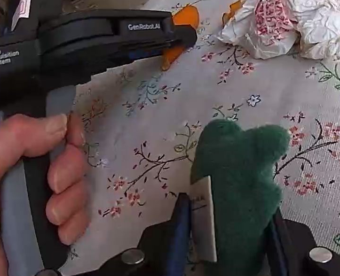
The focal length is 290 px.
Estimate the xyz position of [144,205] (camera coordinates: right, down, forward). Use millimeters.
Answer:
(-15, 39, 165)

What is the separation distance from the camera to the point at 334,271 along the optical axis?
0.063 meters

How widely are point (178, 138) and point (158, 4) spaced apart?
249mm

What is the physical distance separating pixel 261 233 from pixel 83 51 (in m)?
0.109

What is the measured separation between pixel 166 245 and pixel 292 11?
0.147m

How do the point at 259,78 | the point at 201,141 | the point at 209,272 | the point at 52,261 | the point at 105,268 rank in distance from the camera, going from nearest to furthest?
the point at 105,268 < the point at 209,272 < the point at 201,141 < the point at 52,261 < the point at 259,78

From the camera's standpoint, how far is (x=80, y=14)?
123 millimetres

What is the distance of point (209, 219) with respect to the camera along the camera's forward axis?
101 millimetres

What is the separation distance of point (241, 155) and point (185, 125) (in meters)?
0.085

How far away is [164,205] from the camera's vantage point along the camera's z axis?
157 millimetres

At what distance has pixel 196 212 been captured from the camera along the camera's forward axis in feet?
0.353

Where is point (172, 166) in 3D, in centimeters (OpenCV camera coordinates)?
(0.2, 1.7, 17.1)

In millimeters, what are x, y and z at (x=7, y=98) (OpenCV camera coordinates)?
(-81, -18, 125)

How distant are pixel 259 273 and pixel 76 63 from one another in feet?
0.415

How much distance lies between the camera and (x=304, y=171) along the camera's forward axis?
12.1cm

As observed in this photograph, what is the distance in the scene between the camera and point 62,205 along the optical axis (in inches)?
6.08

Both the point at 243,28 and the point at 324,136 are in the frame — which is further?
the point at 243,28

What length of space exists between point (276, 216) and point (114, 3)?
1927 mm

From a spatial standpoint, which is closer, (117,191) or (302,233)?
(302,233)

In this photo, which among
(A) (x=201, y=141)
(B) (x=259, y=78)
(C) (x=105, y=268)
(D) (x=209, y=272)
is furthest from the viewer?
(B) (x=259, y=78)

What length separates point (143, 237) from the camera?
9.5cm

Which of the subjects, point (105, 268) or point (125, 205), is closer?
point (105, 268)

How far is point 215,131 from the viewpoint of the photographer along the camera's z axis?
0.385ft
